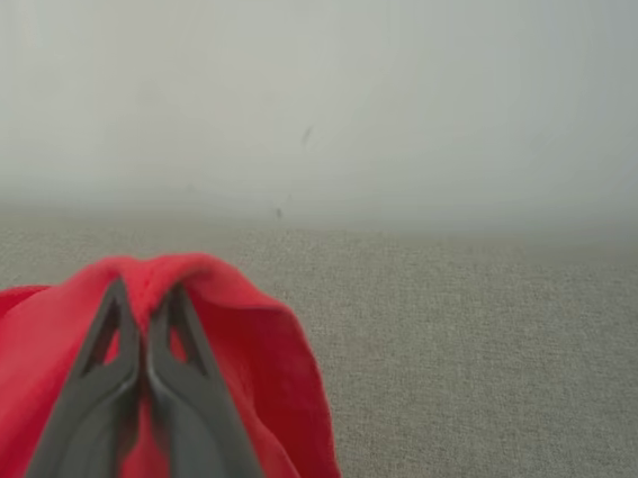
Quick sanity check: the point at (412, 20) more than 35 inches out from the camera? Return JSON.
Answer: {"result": false}
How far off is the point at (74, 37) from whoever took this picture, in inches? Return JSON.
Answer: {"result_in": 17.3}
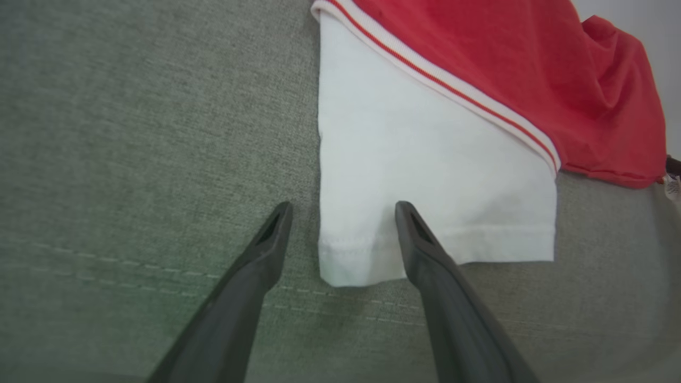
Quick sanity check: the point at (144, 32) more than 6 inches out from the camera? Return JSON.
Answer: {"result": false}
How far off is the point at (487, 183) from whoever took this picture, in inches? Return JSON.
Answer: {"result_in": 5.3}
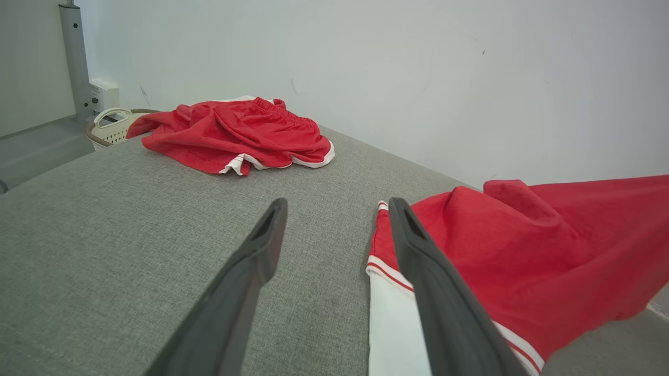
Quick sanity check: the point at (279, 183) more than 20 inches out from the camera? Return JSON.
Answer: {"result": false}
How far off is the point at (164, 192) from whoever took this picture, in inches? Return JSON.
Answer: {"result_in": 9.1}
